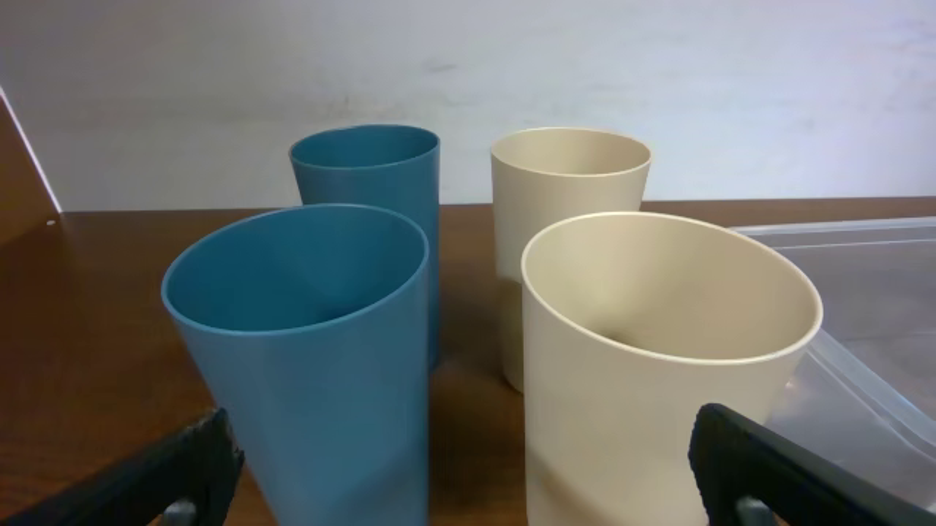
Straight-line range from the fingertips to the blue cup seen at [297, 290]: 5.4 in.
